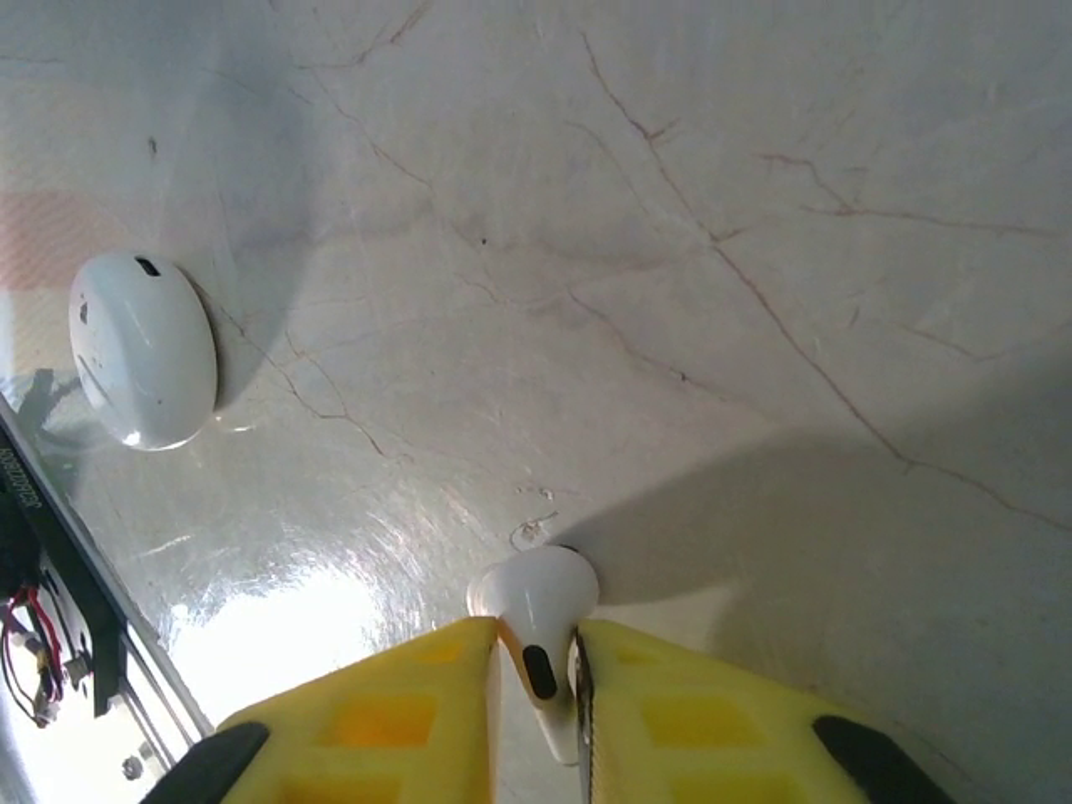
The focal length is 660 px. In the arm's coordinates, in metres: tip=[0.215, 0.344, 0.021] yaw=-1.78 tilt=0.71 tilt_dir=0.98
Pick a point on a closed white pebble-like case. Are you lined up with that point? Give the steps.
Closed white pebble-like case: pixel (144, 350)
Going straight down, the gripper lands at: (538, 652)
Gap right in the picture ≈ -0.107 m
Gap up in the picture ≈ 0.036 m
Picture right, in the arm's axes = (cos(yaw), sin(yaw)) = (cos(-1.78), sin(-1.78)) = (-0.208, -0.978)
Picture up, in the arm's axes = (-sin(yaw), cos(yaw)) = (0.978, -0.208)
Move = gap right × picture right + gap up × picture up = -0.107 × (-0.208, -0.978) + 0.036 × (0.978, -0.208) = (0.057, 0.097) m
Goal = tip + move = (0.215, 0.344) + (0.057, 0.097) = (0.272, 0.441) m
Length of the move = √(0.057² + 0.097²) = 0.113 m
Lined up (within 0.02 m)? 0.113 ≥ 0.02, so no
